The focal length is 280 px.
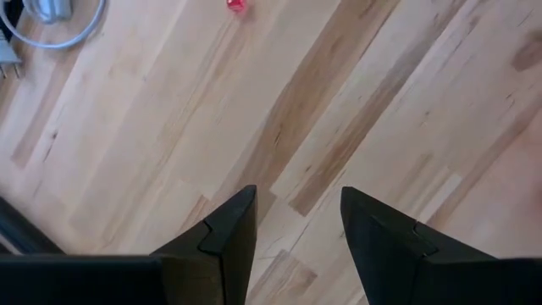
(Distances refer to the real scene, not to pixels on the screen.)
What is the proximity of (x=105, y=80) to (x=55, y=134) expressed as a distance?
0.097 metres

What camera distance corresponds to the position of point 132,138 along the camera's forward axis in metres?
0.306

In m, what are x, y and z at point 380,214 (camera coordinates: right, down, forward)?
(0.031, 0.017, 0.079)

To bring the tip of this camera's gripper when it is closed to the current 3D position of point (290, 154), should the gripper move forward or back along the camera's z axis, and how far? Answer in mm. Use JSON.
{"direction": "forward", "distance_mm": 159}

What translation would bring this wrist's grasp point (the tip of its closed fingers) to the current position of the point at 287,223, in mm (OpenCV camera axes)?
(5, 50, 165)

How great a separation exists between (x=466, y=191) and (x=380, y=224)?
0.710 ft

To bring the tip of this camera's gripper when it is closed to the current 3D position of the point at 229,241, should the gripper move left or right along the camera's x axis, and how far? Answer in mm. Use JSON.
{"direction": "left", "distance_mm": 21}

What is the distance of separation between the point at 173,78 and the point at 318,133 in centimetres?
16.4

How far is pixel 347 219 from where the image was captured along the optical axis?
0.097m

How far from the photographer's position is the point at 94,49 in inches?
12.12

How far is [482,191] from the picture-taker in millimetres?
234

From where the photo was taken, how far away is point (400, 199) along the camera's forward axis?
250 mm

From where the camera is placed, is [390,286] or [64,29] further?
[64,29]

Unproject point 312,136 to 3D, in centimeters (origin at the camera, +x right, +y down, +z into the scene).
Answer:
(3.7, -1.7, 26.3)

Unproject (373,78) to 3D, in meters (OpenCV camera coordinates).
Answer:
(0.091, -0.069, 0.247)

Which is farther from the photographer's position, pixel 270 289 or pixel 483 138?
pixel 270 289

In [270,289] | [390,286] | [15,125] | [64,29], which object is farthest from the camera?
[15,125]

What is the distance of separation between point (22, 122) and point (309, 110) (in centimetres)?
35.5

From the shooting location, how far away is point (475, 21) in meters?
0.226

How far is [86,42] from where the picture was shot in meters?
0.309

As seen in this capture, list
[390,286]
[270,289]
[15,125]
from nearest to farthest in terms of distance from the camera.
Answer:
[390,286], [270,289], [15,125]

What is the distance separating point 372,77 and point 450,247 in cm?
21.4

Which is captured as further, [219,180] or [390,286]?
[219,180]

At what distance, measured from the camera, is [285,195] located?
0.273m

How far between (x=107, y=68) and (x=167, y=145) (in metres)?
0.113

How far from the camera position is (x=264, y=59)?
267 mm

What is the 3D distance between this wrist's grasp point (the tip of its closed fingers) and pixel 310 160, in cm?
15.8
